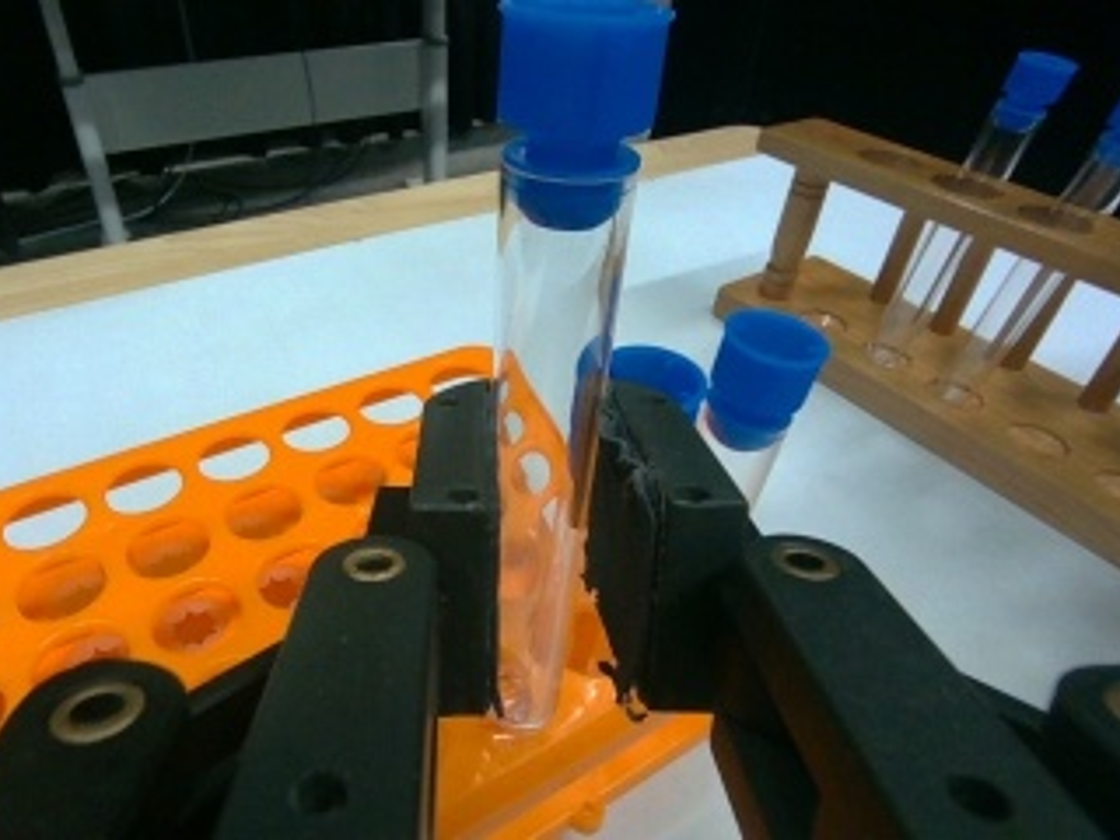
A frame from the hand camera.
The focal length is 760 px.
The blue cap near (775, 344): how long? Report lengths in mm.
That's around 22mm.
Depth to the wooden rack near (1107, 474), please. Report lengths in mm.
Its depth is about 252mm.
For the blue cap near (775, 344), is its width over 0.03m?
no
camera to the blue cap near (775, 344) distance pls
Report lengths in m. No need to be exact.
Close to 0.12m.
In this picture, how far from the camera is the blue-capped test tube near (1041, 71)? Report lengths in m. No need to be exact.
0.23m.
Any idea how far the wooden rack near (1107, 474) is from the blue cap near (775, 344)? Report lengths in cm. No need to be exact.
Looks like 22cm.
